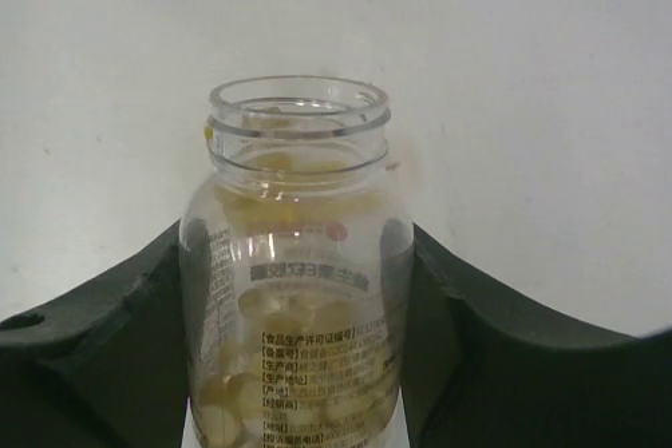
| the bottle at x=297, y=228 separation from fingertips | 2.2 inches |
